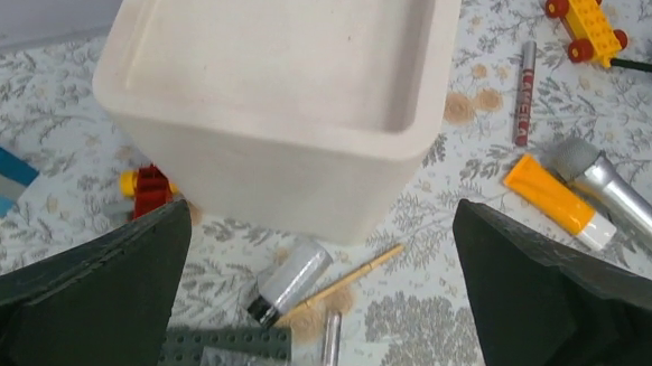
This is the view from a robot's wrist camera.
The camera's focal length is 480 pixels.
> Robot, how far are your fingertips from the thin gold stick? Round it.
36 centimetres
